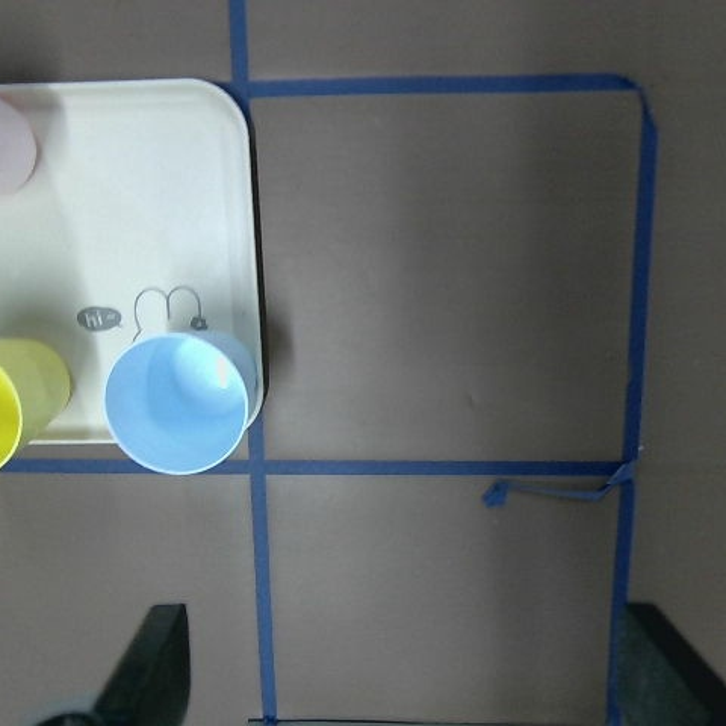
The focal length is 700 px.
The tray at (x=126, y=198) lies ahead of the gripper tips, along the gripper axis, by 28 centimeters.
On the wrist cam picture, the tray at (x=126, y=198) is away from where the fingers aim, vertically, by 13 centimeters up.
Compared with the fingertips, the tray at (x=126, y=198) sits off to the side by 15 centimeters left.
